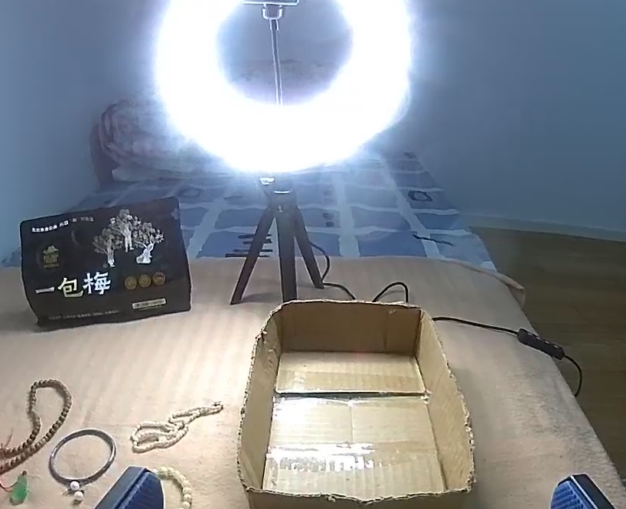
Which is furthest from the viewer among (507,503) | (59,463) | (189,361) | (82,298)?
(82,298)

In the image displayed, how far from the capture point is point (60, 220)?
0.576 metres

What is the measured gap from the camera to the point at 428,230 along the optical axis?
0.960m

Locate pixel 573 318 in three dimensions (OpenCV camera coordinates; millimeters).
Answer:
(798, 175, 1279)

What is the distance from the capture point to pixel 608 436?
0.819m

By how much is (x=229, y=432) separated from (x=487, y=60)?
5.662ft

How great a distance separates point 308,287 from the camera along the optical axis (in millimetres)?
697

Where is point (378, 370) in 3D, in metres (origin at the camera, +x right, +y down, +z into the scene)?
(0.071, 0.126, 0.498)

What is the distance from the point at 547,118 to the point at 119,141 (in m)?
1.598

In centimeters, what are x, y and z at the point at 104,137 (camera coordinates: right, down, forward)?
(-60.5, -35.8, 125.4)

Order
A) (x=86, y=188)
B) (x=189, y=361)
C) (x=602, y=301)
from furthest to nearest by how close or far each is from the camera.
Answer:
1. (x=602, y=301)
2. (x=86, y=188)
3. (x=189, y=361)

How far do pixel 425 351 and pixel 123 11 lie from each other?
150.4cm

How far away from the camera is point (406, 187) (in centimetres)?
125.9

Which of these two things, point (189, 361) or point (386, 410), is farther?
point (189, 361)

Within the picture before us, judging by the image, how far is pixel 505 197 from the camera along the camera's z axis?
6.220ft

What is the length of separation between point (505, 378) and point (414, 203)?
69.7 cm

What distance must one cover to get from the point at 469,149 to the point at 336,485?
5.608 feet

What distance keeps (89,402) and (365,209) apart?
0.757 metres

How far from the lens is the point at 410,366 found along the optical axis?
1.649 ft

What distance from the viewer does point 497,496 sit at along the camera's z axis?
340 millimetres

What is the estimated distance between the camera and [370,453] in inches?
15.28

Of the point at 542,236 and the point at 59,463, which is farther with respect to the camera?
the point at 542,236

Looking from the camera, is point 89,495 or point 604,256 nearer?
point 89,495
